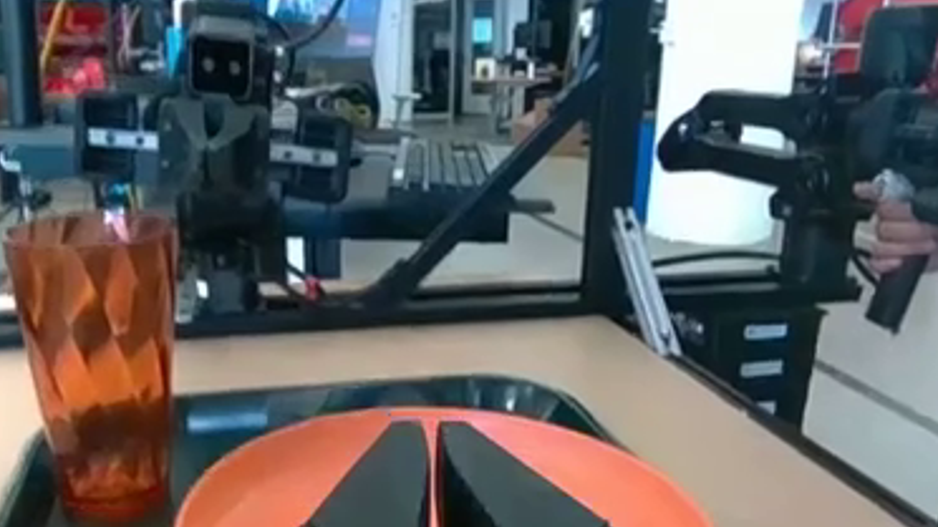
**Question:** Would a 60 cm advance of the TCP along its approach vector fall short of the cup @ column 89, row 258? Write 1 for yes and 0 for no.
**Answer:** 0

**Question:** Camera view: the cup @ column 89, row 258 left or right of the gripper?
**Answer:** left

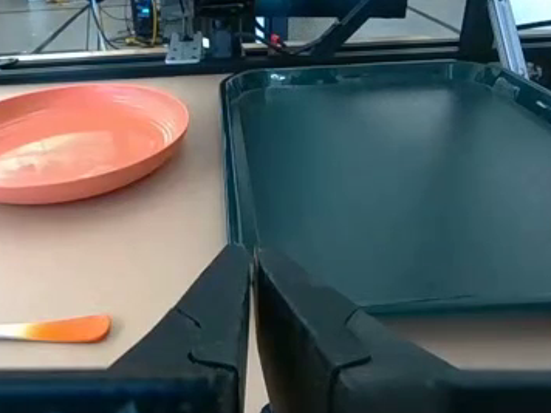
**Question:** Would a 20 cm advance of the TCP along its approach vector fall short of the tray @ column 432, row 181? Write 1 for yes and 0 for no.
**Answer:** 1

**Question:** Camera view: the plate @ column 56, row 144 left or right of the gripper?
**Answer:** left

